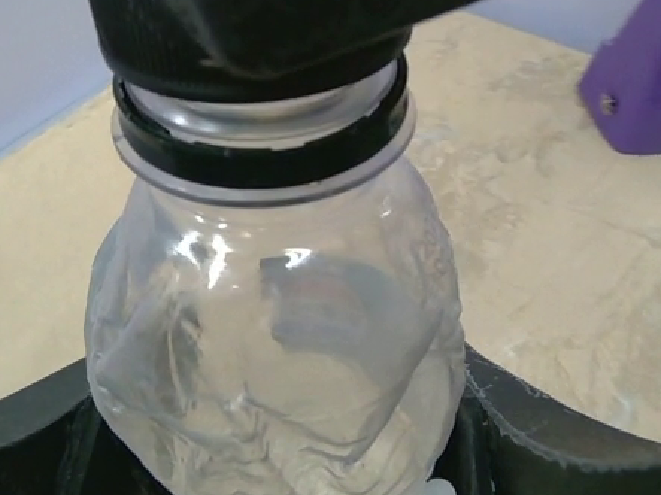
[request] Which one is deeper in the image, the surface at (72, 152) or the surface at (215, 358)?
[reply] the surface at (72, 152)
[request] Looking at this photo, what's the depth of the surface at (11, 330)? No need to be exact.
[reply] 49 cm
[request] What's the camera's distance to the surface at (239, 301)? No need to be exact.
[reply] 7 cm
[request] is the surface at (90, 63) further away than 44 cm from cam
[reply] yep
[request] For this image, determine the depth of the surface at (111, 295). No need to be exact.
[reply] 8 cm
